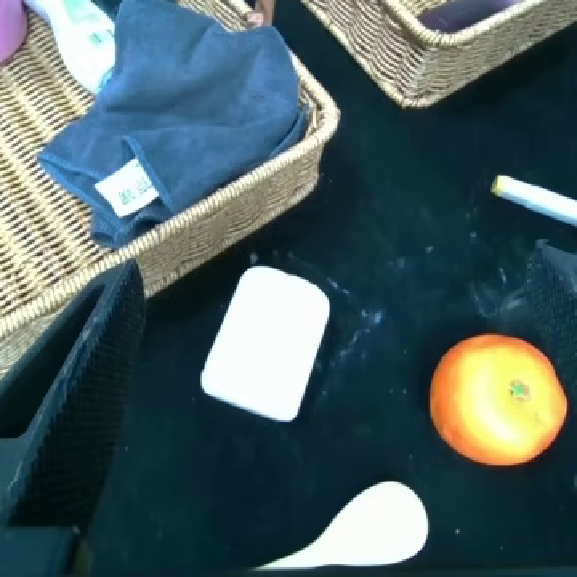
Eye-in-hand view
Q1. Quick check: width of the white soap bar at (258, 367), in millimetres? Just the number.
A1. 59

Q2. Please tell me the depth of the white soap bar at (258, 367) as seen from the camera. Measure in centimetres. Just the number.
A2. 30.0

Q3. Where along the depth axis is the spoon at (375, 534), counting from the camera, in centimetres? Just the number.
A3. 28.5

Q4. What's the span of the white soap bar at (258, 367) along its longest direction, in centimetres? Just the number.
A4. 8.5

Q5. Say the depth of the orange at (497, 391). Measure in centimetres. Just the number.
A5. 28.1

